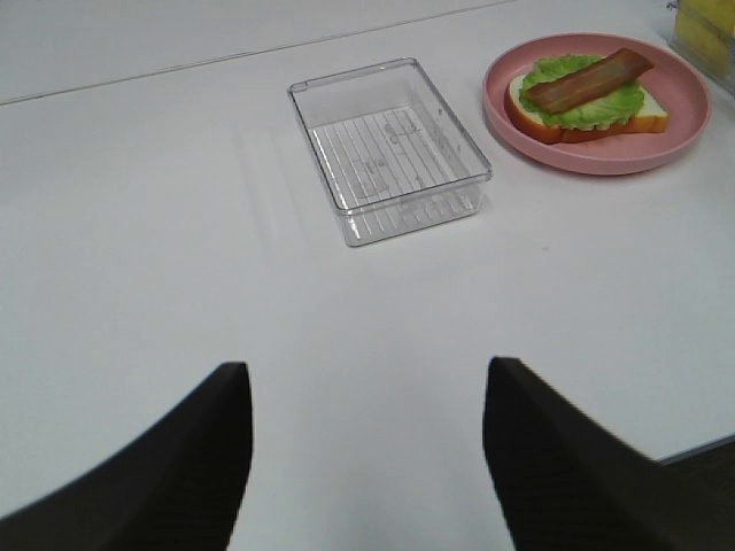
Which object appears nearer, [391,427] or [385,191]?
[391,427]

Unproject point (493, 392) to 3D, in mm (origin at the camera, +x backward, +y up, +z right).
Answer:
(-113, -28, 25)

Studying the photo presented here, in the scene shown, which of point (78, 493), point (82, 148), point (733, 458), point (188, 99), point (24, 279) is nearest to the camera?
point (78, 493)

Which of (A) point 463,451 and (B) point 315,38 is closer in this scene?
(A) point 463,451

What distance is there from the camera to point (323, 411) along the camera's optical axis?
380 mm

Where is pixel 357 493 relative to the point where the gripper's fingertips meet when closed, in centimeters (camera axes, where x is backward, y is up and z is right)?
(-22.3, -11.5, -0.5)

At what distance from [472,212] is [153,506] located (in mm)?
445

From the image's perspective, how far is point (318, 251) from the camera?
47.6 cm

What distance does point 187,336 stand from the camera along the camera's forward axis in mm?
425

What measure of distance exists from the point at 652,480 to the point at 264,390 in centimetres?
34.2

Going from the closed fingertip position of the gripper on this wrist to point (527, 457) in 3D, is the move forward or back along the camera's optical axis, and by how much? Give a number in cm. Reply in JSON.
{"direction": "back", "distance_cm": 2.5}

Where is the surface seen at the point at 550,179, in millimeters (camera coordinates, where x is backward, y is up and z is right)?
(-519, 65, 169)

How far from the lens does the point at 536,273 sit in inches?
17.65

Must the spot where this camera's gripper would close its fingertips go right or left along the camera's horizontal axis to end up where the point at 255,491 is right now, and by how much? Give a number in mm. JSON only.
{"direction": "left", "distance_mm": 67}

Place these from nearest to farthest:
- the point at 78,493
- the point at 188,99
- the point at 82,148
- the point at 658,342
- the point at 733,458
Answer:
the point at 78,493 → the point at 733,458 → the point at 658,342 → the point at 82,148 → the point at 188,99

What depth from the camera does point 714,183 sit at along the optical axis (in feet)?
1.65

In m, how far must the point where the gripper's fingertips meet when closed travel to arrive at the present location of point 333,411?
0.27

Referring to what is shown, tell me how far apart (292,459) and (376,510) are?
0.200ft

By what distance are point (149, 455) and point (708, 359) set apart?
0.41 m

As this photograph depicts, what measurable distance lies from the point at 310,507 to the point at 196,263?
22.3 centimetres

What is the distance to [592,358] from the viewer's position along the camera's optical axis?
396 millimetres

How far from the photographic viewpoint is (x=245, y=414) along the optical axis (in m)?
0.11

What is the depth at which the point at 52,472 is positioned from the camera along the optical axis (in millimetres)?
363

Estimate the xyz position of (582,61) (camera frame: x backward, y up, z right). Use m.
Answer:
(-0.583, 0.193, 0.222)

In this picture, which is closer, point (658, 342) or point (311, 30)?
point (658, 342)

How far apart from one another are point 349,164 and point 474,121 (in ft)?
0.46

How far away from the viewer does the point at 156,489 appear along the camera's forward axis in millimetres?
72
